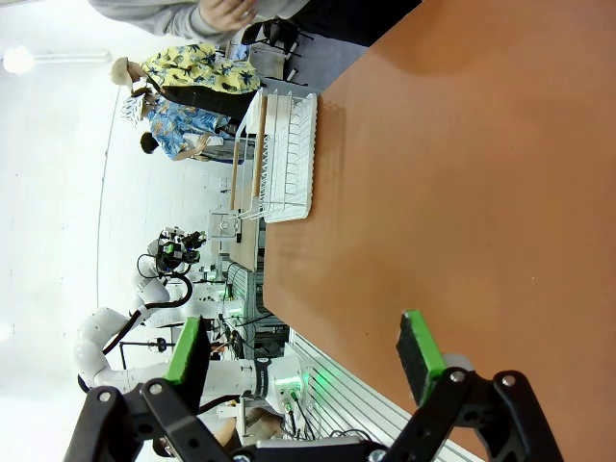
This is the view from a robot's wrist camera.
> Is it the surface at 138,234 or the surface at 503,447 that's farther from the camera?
The surface at 138,234.
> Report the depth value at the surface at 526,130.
28.6 cm.
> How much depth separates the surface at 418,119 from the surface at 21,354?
309.7 cm.
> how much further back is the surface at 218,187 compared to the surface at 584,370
494.7 cm.
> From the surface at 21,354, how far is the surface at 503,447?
565.1 cm.
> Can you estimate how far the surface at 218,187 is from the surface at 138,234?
142.3 cm.
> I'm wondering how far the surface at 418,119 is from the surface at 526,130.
18.9 cm.
